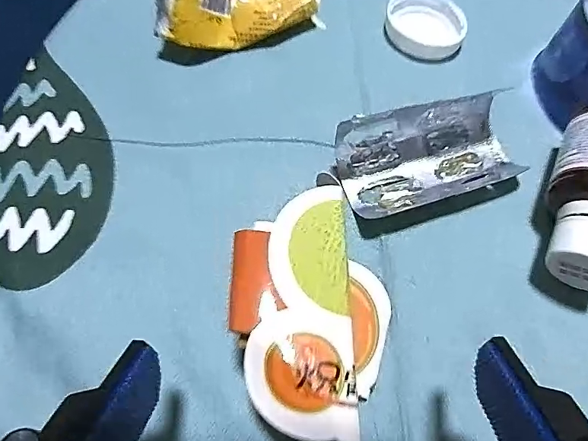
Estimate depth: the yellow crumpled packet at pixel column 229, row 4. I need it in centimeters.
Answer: The yellow crumpled packet at pixel column 229, row 4 appears at a camera distance of 20.0 centimeters.
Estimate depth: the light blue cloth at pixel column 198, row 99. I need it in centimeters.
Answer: The light blue cloth at pixel column 198, row 99 appears at a camera distance of 19.8 centimeters.
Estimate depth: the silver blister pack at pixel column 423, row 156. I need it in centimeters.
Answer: The silver blister pack at pixel column 423, row 156 appears at a camera distance of 18.3 centimeters.
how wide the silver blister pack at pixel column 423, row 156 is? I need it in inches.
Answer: The silver blister pack at pixel column 423, row 156 is roughly 1.5 inches across.
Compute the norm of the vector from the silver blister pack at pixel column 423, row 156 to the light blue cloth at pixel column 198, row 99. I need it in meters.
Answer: The 3D distance between the silver blister pack at pixel column 423, row 156 and the light blue cloth at pixel column 198, row 99 comes to 0.100 meters.
